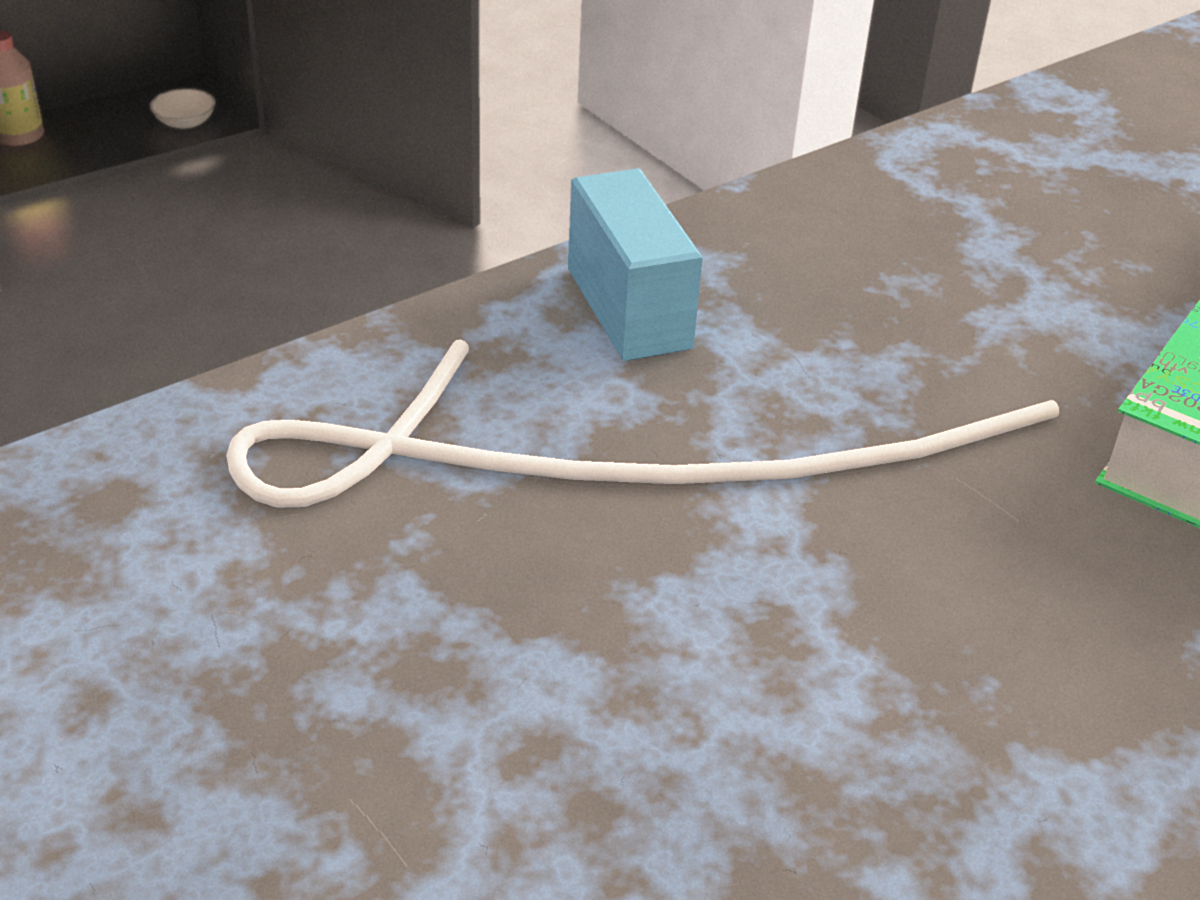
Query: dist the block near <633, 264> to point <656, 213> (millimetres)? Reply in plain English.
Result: A straight line from the block near <633, 264> to point <656, 213> would be 26 mm long.
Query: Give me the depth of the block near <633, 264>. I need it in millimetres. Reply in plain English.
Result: The camera's distance to the block near <633, 264> comes out to 428 mm.
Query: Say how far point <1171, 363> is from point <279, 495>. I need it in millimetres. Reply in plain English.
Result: Going straight from point <1171, 363> to point <279, 495> covers 232 mm.
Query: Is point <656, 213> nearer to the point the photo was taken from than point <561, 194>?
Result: Yes
